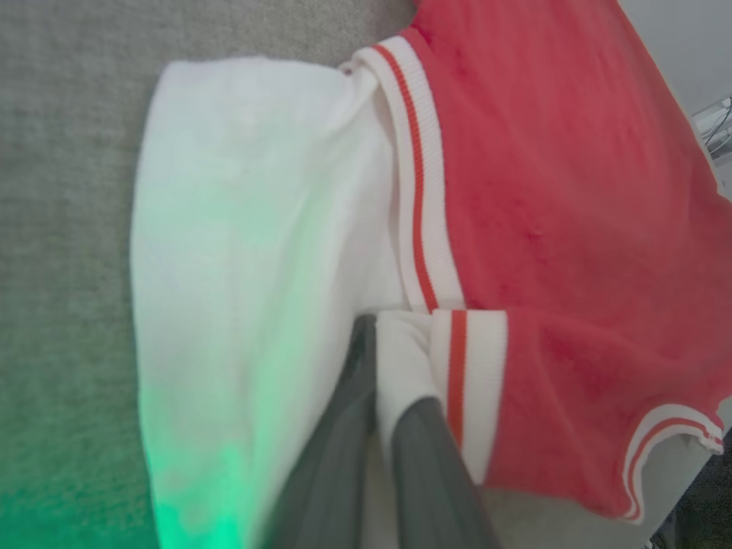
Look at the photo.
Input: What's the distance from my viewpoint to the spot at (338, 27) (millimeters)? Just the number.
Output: 105
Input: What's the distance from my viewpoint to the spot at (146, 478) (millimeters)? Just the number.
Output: 65
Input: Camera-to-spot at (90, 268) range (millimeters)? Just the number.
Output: 65
